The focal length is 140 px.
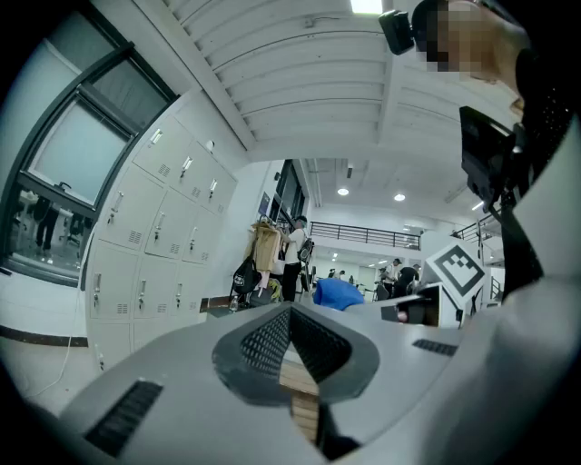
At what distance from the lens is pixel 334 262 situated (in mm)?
5426

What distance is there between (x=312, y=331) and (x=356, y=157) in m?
2.07

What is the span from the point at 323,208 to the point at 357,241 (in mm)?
2110

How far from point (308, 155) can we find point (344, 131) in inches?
23.96

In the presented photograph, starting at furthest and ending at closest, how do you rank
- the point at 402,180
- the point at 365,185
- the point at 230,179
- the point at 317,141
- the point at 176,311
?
1. the point at 365,185
2. the point at 402,180
3. the point at 317,141
4. the point at 230,179
5. the point at 176,311

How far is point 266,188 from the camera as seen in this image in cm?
284.8

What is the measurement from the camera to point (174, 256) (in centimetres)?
80.5

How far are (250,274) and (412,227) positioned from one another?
7.11m

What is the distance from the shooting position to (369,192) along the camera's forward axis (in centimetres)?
523.5

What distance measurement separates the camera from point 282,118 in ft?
5.12

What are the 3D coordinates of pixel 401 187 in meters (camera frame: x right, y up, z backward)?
(4.395, 1.827, -4.334)

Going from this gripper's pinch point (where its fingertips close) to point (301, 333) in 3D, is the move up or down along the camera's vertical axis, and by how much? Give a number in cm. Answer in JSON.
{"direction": "down", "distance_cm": 2.0}

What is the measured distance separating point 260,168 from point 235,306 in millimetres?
2422

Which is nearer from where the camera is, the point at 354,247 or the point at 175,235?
the point at 175,235

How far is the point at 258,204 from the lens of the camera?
8.659 ft

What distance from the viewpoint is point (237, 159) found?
1.88 meters

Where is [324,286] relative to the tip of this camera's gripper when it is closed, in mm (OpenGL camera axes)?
(37, -14, -57)

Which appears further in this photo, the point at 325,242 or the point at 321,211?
the point at 321,211

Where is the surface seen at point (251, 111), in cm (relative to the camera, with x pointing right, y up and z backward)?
(-52.9, 170.1, -148.2)

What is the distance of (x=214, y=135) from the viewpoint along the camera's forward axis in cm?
138.8

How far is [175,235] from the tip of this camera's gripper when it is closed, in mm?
1067

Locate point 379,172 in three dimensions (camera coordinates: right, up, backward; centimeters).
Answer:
(324.3, 224.9, -419.9)

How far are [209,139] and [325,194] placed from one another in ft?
18.13

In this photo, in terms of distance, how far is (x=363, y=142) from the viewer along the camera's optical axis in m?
1.47

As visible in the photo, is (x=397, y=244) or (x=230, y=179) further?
(x=397, y=244)

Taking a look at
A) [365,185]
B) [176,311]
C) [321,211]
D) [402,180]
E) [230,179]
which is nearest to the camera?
[176,311]

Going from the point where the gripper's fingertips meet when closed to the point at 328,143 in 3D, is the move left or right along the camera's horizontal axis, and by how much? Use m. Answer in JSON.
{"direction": "right", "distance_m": 0.511}
